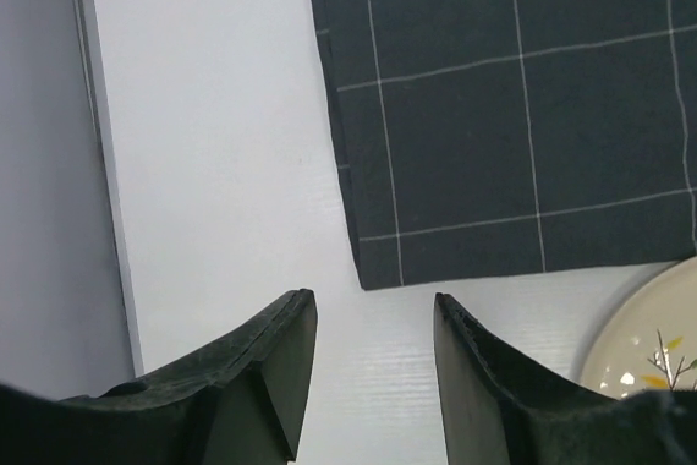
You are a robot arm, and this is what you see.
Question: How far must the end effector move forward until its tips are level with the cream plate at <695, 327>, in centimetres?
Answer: about 5.9 cm

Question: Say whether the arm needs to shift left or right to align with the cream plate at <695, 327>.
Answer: right

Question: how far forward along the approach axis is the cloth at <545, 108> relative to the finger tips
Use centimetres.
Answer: about 16.7 cm

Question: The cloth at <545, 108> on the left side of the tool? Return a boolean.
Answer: false

